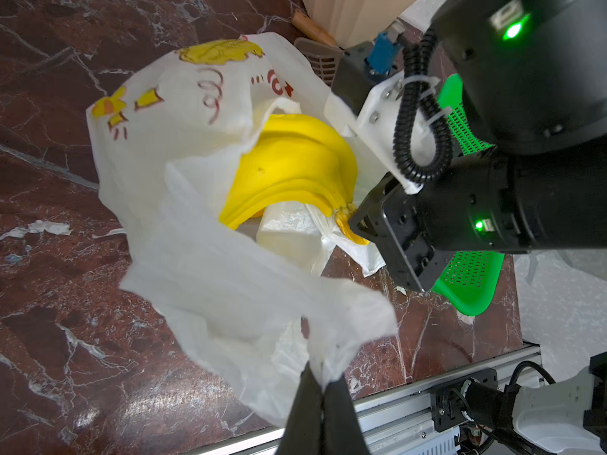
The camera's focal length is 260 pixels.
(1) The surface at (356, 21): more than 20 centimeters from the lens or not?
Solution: Yes.
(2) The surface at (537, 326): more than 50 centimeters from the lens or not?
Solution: Yes.
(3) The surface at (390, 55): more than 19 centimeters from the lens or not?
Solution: No.
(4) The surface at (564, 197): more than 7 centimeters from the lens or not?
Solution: Yes.
